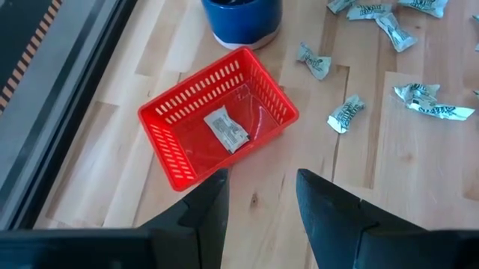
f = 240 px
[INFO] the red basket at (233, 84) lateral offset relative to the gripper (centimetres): left: 2.1
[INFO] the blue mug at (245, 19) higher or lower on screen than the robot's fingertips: higher
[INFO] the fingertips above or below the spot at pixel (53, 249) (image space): above
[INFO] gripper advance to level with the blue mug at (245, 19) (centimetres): 22.3
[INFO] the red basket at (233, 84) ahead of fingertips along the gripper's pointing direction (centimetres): 23.3
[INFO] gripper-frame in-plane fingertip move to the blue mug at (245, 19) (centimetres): left: 0.7, then up: 8.9
